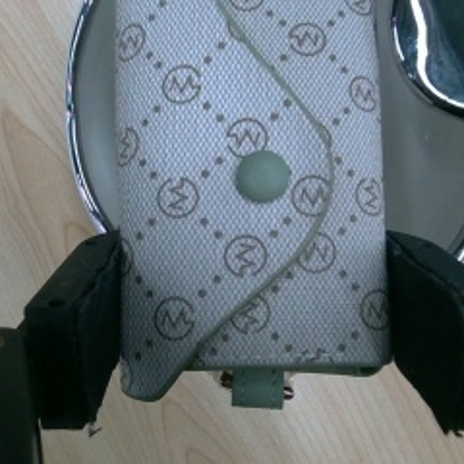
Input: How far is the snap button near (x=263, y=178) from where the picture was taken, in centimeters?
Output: 8.4 centimeters
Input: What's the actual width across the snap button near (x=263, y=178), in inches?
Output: 0.4 inches
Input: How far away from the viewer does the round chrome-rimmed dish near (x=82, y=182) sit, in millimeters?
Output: 127 millimeters
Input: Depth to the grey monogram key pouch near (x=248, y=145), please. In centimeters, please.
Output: 8.5 centimeters
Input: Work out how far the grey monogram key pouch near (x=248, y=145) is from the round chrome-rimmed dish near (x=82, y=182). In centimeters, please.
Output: 6.3 centimeters
